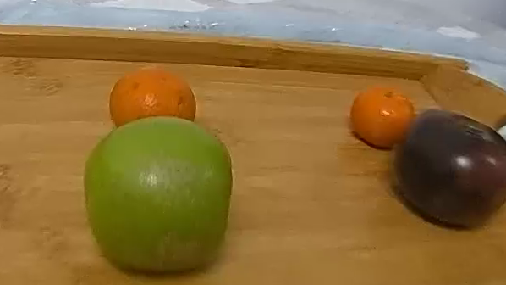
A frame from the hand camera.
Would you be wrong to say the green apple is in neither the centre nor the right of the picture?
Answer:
no
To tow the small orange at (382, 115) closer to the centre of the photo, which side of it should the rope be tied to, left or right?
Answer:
left
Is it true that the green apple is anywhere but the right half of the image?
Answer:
yes
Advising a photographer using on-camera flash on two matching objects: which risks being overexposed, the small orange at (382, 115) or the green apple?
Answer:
the green apple
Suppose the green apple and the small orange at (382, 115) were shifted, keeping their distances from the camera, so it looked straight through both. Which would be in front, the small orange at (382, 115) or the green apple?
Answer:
the green apple
